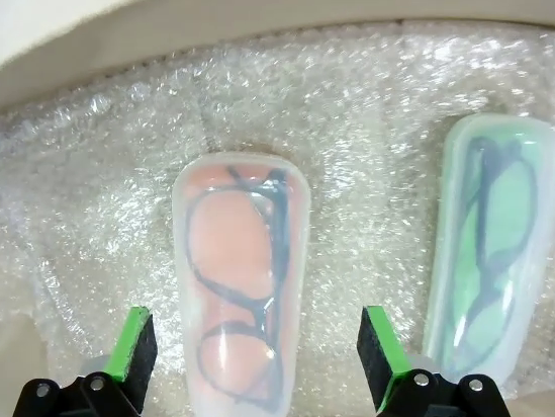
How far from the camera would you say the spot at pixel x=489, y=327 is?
6.8 in.
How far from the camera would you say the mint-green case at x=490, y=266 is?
6.3 in.
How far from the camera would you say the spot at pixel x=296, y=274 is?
7.5 in.
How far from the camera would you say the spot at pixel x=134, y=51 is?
4.9 in.
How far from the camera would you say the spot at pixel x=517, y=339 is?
6.9 in.
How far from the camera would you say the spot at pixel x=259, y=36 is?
5.8 in.
